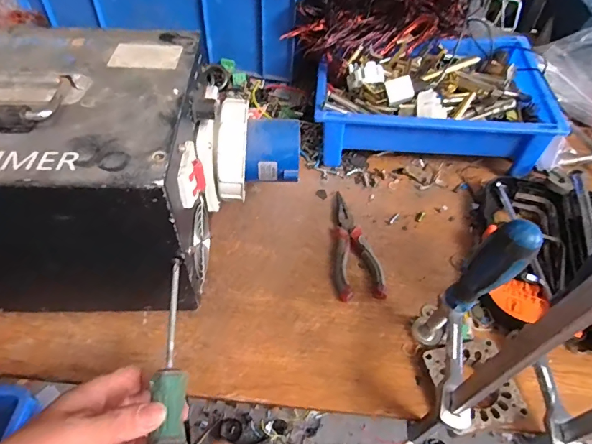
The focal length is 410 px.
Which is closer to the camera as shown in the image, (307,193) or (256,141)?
(256,141)

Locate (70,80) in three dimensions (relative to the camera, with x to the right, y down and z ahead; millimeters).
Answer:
(-180, -112, 326)

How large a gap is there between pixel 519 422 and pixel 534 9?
3.038 ft

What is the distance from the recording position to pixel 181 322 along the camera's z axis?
416mm

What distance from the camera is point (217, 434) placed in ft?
3.308

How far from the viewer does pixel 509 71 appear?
56.4cm

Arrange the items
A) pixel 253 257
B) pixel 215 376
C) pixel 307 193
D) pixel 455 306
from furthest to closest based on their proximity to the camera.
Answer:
1. pixel 307 193
2. pixel 253 257
3. pixel 215 376
4. pixel 455 306

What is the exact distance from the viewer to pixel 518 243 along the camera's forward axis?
0.884 feet

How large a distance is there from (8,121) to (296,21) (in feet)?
1.431

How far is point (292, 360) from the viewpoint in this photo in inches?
15.80

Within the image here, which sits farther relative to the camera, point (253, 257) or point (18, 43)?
point (253, 257)

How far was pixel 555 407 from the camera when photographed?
35.3cm

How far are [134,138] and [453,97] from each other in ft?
1.395

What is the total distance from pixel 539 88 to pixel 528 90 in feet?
0.053

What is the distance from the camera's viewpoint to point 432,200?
54.5 centimetres

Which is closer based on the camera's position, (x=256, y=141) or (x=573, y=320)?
(x=573, y=320)

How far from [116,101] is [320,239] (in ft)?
0.890

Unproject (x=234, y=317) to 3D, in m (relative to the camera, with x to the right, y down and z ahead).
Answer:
(-0.064, 0.100, 0.428)

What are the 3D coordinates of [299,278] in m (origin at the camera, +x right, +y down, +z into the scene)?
(0.004, 0.064, 0.464)

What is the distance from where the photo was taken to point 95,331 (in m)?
0.410

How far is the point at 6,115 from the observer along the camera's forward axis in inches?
11.30

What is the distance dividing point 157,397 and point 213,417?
83.9 centimetres

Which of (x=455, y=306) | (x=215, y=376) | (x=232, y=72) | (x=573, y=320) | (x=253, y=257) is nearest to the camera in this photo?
(x=573, y=320)
